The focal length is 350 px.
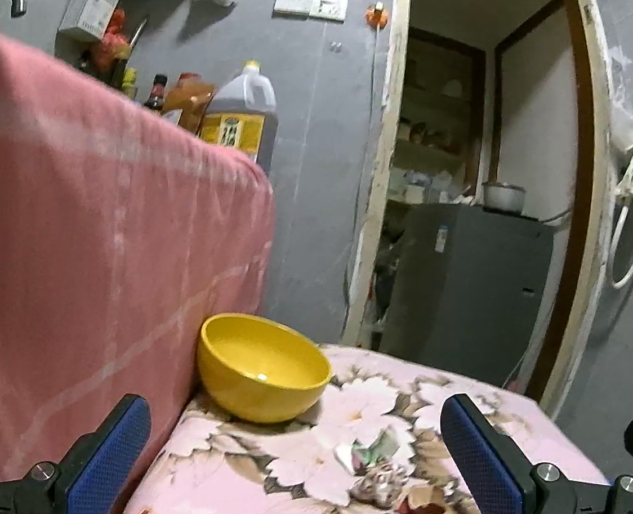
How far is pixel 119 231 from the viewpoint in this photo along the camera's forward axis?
133mm

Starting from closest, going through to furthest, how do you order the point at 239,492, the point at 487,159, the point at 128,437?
the point at 128,437 < the point at 239,492 < the point at 487,159

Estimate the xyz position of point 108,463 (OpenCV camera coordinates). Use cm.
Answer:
(-5.5, 5.4, 6.8)

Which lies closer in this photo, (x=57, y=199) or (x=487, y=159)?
(x=57, y=199)

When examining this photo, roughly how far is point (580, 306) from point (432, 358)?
0.573 metres

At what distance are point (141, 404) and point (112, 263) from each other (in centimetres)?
6.6

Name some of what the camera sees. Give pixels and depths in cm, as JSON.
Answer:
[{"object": "yellow bowl", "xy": [262, 366], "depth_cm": 37.8}, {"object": "pink cloth", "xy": [37, 257], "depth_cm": 8.2}]

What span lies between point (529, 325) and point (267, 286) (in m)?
1.060

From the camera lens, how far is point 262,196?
18.50 inches

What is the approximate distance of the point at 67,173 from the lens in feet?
0.289

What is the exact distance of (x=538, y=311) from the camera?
116.9 centimetres

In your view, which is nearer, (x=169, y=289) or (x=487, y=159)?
(x=169, y=289)

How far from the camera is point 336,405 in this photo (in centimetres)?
35.0

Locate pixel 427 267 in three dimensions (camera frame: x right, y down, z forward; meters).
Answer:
(0.429, 0.032, 1.289)

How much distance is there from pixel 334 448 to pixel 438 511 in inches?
4.58

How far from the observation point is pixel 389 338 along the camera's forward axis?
1.552 m

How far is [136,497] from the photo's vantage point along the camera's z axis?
0.171 m

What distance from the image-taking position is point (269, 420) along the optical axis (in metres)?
0.285
